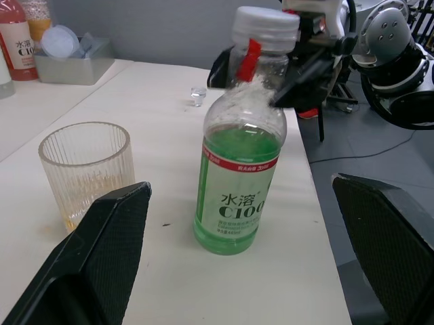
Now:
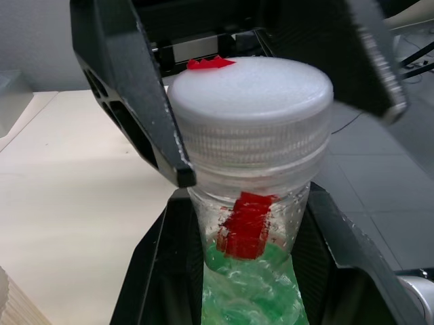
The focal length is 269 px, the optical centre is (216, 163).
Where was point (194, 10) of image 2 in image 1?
out of view
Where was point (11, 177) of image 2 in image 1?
[100, 111]
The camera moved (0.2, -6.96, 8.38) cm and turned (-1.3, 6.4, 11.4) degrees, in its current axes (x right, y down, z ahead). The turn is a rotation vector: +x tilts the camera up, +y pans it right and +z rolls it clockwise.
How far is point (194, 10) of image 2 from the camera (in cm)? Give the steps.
Same point in image 1: out of view, so can't triangulate
Depth by eye ≈ 8.4 cm
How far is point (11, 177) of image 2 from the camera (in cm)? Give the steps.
Same point in image 1: (100, 111)
Lens distortion: small
Without the rotation = (100, 111) rotated by (1.3, -6.4, -11.4) degrees = (53, 130)
Shift in y = 130 - 177 = -47 px
Pixels from centre = 130 - 163 = -33 px
Depth = (focal length × move down - pixels from centre × move ahead) / shift = (269 × (-6.96) - (-33) × 8.38) / (-47) = (-1872.24 - (-276.54)) / (-47) = -1595.7 / (-47) = 34.0 cm
